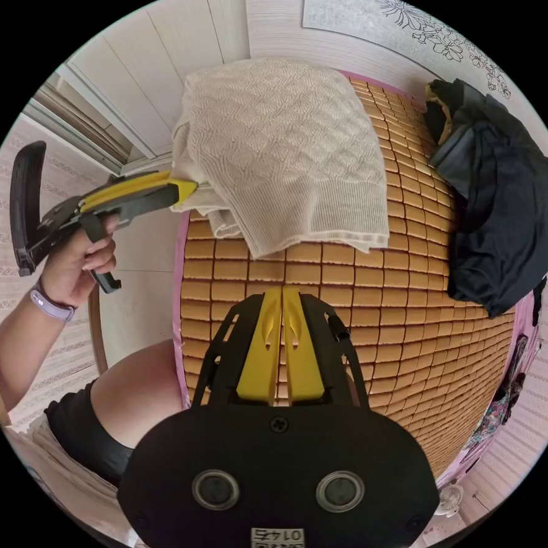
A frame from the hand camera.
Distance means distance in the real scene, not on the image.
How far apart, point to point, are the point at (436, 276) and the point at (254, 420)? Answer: 31.0 centimetres.
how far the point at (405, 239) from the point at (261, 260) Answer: 20.6 centimetres.
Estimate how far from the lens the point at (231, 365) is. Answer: 6.5 centimetres.
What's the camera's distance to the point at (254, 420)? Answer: 4.2 centimetres.
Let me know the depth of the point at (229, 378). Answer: 6.0 centimetres.
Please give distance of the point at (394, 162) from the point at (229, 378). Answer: 33.9 centimetres.
